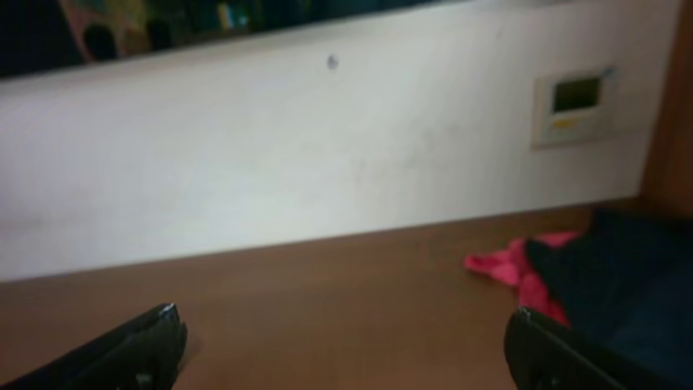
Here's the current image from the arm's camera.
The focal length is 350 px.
Of the spot at <220, 142> and the spot at <351, 299>, which sits deeper in the scene?
(A) the spot at <220, 142> (B) the spot at <351, 299>
(A) the spot at <220, 142>
I'd like the distance from the camera to the spot at <196, 127>.
(A) 0.629 m (B) 0.419 m
(A) 0.629 m
Of the spot at <589, 288> and the spot at <318, 212>, which is a longer way from the camera?
(A) the spot at <589, 288> (B) the spot at <318, 212>
(B) the spot at <318, 212>
Distance of the spot at <283, 208> from camera < 1 m?
(A) Yes (B) No
(A) Yes
What distance is the spot at <612, 315> from the camera at?
(A) 0.191 m (B) 0.371 m
(B) 0.371 m
Length of the straight line joining the spot at <318, 212> and the spot at <612, 315>?
(A) 0.476 m (B) 0.098 m (C) 0.216 m (D) 0.045 m
(A) 0.476 m
